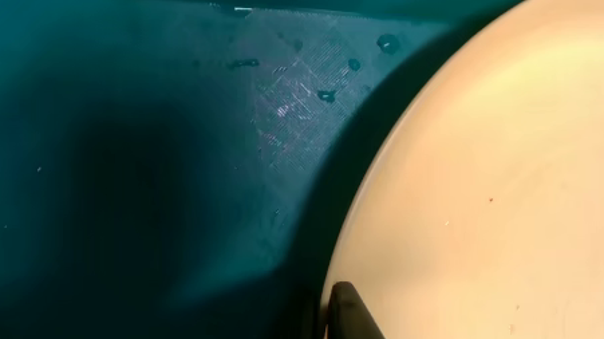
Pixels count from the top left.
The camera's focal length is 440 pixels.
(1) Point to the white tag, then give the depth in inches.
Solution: I can't see the white tag here.
